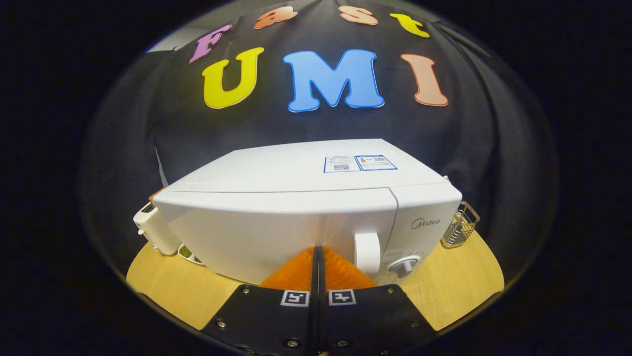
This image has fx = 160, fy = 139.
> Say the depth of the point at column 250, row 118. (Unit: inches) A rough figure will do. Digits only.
20
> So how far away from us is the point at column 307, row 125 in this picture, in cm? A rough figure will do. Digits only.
51
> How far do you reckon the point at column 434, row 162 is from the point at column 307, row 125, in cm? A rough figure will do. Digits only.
50
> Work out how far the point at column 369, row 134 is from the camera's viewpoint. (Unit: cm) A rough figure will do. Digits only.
51
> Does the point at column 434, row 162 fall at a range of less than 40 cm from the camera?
No
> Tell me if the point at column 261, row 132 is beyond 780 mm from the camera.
No
